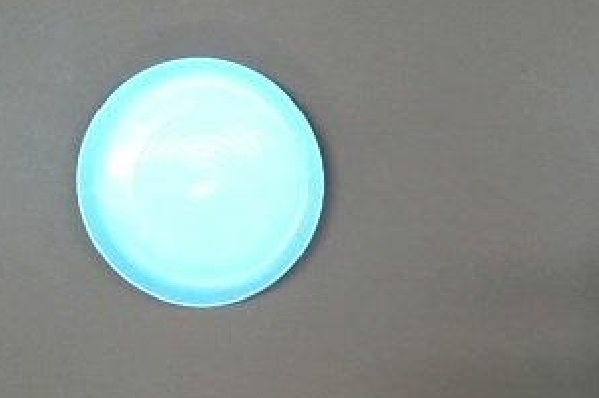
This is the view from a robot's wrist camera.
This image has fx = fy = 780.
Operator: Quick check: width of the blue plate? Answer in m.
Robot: 0.186 meters.
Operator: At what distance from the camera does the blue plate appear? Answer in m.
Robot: 0.598 meters.
